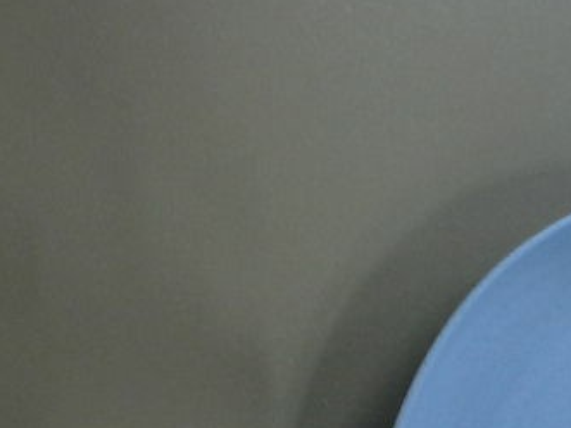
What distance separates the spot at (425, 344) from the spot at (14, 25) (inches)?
Roughly 6.2 inches
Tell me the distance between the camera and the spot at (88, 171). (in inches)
Roughly 9.6 inches
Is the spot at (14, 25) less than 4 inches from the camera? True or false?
False
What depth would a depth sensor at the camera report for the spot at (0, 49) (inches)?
Roughly 9.7 inches
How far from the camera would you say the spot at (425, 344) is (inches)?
Roughly 10.1 inches
